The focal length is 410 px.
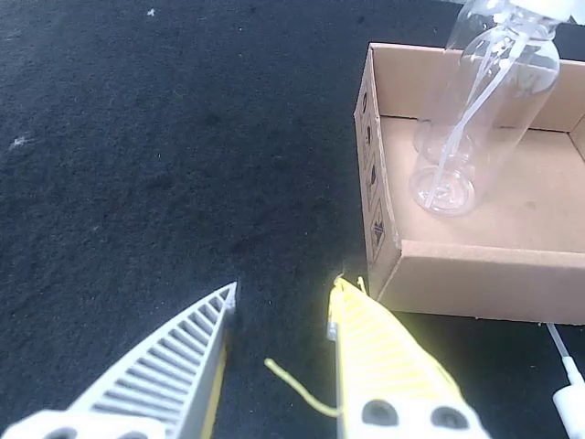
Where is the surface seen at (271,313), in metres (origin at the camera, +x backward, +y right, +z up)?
(-0.195, -0.005, -0.047)

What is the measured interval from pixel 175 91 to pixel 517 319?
0.241 metres

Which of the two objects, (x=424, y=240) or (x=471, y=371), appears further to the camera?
(x=424, y=240)

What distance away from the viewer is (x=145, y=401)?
8.1 centimetres

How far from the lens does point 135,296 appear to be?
0.632 feet

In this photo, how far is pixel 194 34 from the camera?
0.319 meters

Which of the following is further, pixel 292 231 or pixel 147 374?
pixel 292 231

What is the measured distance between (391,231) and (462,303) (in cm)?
5.6

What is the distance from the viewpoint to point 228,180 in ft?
0.782

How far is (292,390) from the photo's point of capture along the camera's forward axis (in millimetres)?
177

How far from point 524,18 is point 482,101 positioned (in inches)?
1.34

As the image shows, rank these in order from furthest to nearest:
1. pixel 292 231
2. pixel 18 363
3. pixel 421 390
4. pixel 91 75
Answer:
pixel 91 75, pixel 292 231, pixel 18 363, pixel 421 390

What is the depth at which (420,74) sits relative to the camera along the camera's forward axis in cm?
25.4

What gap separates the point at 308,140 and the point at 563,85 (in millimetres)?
164

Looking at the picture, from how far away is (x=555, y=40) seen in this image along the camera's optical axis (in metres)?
0.349

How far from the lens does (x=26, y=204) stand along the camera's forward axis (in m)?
0.217

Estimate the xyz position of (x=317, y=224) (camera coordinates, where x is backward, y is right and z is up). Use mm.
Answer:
(-225, 19, -6)

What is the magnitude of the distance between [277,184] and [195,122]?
0.232 feet

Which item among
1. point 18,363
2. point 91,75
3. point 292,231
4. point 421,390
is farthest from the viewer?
point 91,75

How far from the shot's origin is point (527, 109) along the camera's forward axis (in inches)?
7.19

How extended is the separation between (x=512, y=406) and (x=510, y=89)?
0.442 feet

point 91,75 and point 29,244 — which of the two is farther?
point 91,75

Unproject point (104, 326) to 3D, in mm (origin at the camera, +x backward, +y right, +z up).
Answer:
(-184, -78, -50)
